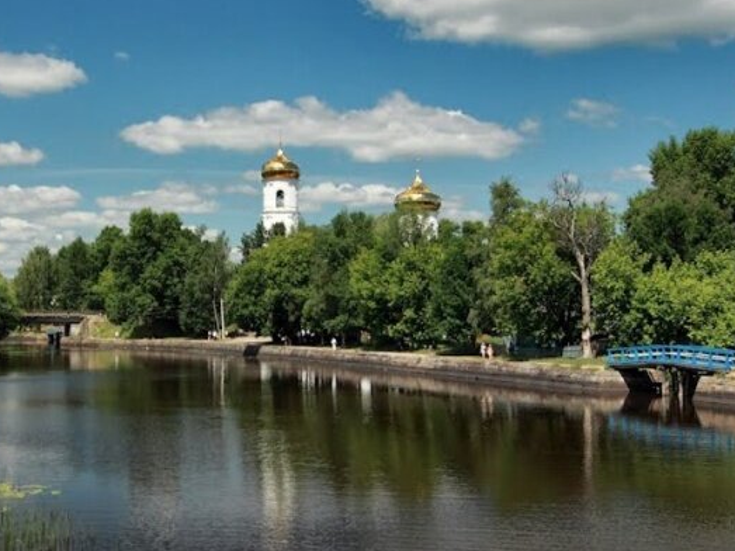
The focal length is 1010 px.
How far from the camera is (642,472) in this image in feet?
103

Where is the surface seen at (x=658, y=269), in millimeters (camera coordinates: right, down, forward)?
(17160, -431, 63457)

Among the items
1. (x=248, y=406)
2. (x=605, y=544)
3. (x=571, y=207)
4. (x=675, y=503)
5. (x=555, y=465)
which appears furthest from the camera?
(x=571, y=207)

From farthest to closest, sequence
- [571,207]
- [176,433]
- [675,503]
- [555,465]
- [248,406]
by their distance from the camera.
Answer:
[571,207] > [248,406] > [176,433] > [555,465] > [675,503]

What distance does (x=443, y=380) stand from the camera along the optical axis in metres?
65.8

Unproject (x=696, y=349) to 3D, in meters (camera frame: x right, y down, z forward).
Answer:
(16.26, 3.65, 53.61)

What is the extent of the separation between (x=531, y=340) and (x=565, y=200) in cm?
1046

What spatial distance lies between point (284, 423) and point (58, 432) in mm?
9340

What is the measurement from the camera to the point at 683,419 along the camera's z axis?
149 feet

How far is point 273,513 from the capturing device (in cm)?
2382

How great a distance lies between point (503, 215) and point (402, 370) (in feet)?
56.3

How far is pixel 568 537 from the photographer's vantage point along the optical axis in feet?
73.4

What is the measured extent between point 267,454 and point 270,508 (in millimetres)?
8789

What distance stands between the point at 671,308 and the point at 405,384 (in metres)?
15.9

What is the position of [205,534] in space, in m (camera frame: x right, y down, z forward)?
(-3.42, 5.48, 21.35)

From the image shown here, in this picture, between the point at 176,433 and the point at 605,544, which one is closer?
the point at 605,544

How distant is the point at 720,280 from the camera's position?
61633 millimetres

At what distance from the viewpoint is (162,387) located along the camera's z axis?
60.5 m

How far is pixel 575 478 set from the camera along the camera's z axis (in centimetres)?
2994

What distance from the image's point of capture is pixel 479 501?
86.0 feet

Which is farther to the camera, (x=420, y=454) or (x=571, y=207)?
(x=571, y=207)

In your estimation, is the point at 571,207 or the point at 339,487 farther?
the point at 571,207

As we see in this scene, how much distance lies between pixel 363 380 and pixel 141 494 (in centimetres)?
4219
